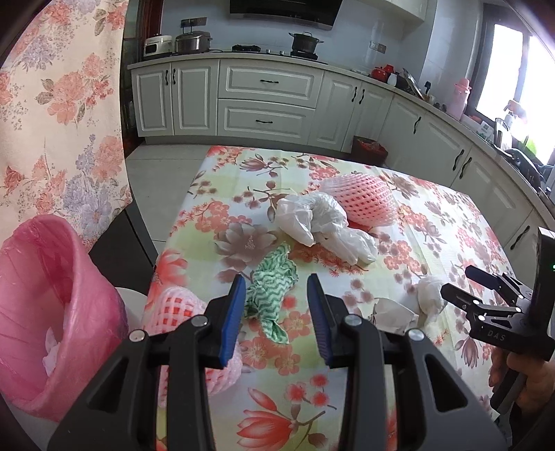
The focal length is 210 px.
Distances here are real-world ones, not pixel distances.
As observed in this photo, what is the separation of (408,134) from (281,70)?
0.986 metres

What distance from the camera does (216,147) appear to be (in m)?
0.416

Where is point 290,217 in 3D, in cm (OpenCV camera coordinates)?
(1.5, -1.2, 23.2)

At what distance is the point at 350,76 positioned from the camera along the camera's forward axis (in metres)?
1.186

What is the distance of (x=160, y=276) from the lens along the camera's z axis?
214 mm

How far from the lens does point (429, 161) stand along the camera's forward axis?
97.8cm

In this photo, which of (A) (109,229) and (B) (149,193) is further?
(B) (149,193)

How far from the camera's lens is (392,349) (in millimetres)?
63

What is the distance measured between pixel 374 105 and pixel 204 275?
173.6cm

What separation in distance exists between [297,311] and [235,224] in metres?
0.139

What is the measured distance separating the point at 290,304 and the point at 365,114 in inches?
66.80

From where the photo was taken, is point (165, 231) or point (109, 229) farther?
point (165, 231)

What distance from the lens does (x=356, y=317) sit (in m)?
0.078

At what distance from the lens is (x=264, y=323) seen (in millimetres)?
172

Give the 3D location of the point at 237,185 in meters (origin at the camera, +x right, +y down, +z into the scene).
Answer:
(-0.064, -0.071, 0.340)

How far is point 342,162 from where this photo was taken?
1.455 ft

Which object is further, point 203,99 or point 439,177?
point 203,99

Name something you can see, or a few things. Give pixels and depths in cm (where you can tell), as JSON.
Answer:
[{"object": "pink-lined trash bin", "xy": [45, 277]}, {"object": "table run white kitchen cabinets", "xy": [267, 97], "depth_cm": 135.6}, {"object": "small pink foam net", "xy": [177, 305]}, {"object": "green wavy-striped cloth", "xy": [272, 289], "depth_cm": 18.9}, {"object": "floral tablecloth", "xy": [451, 215], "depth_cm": 39.3}]
